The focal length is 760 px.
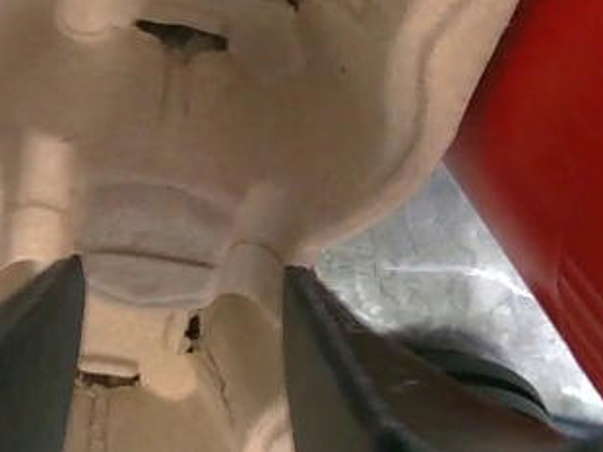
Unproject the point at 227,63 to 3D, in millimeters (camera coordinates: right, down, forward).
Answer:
(-16, -36, 165)

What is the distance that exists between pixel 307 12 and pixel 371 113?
0.030 metres

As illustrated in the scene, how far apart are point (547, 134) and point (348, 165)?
3.8cm

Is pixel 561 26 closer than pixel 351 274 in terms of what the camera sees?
Yes

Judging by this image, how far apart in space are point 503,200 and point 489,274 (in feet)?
0.413

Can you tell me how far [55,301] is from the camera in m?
0.121

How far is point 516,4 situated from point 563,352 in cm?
19.7

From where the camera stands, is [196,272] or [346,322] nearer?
[346,322]

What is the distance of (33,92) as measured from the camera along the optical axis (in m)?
0.146

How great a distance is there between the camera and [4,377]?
93 millimetres

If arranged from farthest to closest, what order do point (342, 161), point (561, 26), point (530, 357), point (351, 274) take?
point (530, 357)
point (351, 274)
point (342, 161)
point (561, 26)

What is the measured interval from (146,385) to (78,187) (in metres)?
0.099

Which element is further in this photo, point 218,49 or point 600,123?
point 218,49

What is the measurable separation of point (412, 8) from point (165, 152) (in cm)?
5.4

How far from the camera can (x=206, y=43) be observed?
167 millimetres

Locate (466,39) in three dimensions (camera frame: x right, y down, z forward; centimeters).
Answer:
(2.8, -3.2, 13.5)

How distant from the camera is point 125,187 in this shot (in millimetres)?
146

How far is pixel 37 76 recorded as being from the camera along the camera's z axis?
0.148 meters

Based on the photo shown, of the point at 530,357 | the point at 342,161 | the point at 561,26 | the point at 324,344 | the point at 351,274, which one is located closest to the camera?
the point at 324,344

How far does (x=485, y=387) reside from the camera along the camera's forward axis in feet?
0.858

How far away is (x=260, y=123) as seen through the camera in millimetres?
157

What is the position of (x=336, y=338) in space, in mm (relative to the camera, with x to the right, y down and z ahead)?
(4, 15, 105)

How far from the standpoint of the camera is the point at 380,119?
0.147 m
